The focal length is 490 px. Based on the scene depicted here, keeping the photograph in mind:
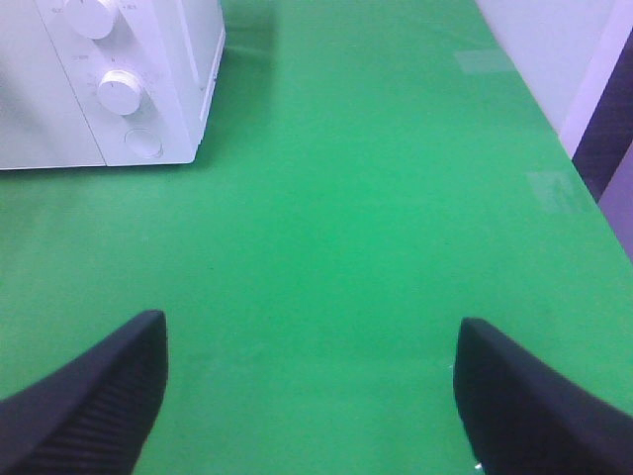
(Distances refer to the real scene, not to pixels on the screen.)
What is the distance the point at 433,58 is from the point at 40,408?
67.9 cm

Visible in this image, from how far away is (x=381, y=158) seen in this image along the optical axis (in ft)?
1.75

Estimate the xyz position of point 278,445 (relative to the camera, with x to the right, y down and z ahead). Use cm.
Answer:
(-2.5, 15.1, 33.1)

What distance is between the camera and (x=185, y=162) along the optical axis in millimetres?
514

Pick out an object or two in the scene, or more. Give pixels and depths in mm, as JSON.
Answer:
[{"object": "microwave", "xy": [149, 59], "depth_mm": 429}]

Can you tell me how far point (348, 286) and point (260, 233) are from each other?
0.10 meters

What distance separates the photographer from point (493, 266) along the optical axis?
428 mm

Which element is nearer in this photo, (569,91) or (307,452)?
(307,452)

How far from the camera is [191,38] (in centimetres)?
50.7

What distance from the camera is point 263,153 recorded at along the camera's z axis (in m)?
0.55

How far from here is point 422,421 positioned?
0.34 metres

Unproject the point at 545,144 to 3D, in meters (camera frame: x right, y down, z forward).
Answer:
(0.249, -0.080, 0.540)

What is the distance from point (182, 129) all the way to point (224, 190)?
0.07 meters

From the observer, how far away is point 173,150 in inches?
19.76

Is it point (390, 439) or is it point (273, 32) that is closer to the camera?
point (390, 439)

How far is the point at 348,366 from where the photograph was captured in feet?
1.20

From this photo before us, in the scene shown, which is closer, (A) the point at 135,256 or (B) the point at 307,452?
(B) the point at 307,452

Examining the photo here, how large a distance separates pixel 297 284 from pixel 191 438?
142mm
